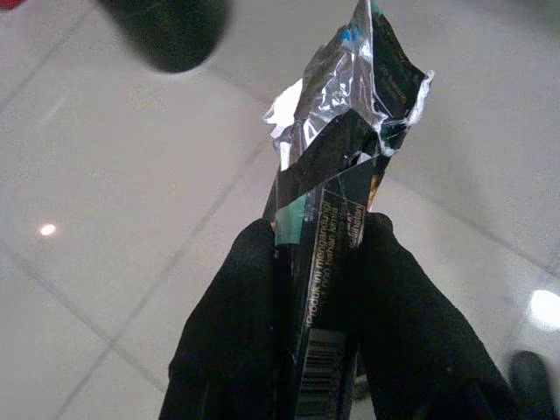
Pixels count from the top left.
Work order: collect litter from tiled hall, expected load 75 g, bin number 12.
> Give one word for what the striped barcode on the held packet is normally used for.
Scanning
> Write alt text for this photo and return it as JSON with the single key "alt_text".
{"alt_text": "Two black gripper fingers hold a torn dark packet with crumpled silver foil above a pale tiled floor."}
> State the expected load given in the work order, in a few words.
75 g
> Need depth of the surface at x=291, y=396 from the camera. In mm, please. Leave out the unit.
66
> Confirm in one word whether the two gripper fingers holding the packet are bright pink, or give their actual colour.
Black
